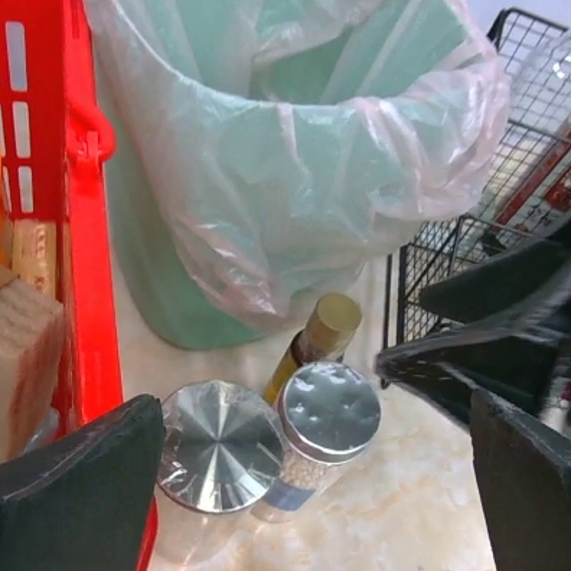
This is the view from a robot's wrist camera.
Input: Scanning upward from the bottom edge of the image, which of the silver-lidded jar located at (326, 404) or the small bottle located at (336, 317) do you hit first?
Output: the silver-lidded jar
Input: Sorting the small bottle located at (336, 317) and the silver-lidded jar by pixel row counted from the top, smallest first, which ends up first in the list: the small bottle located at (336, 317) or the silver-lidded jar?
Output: the small bottle
